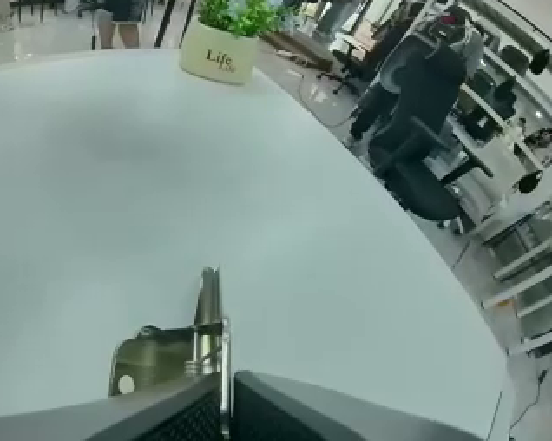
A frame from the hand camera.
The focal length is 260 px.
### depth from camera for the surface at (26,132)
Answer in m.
0.194 m.

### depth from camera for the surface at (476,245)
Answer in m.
2.412 m.

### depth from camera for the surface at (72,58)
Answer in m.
0.298 m.

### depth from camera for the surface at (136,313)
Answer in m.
0.154 m.

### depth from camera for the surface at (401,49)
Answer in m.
1.343 m.

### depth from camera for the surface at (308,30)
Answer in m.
4.353 m.

